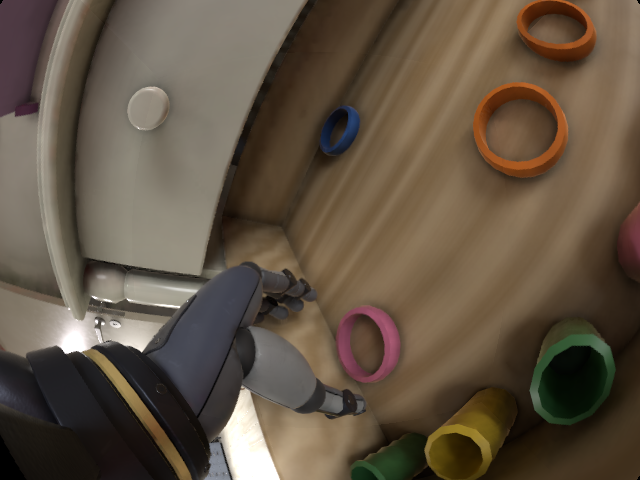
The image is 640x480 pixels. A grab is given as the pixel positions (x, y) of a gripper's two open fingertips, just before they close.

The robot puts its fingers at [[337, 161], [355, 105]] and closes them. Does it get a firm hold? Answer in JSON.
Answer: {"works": true}

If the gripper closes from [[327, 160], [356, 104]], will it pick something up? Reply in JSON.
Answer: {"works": true}

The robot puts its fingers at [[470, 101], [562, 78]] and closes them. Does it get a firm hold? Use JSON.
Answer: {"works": false, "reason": "slips"}

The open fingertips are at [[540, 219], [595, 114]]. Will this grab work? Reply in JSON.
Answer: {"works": false, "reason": "misses"}

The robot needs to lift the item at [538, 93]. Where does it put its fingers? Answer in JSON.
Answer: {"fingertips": [[470, 150], [572, 114]]}

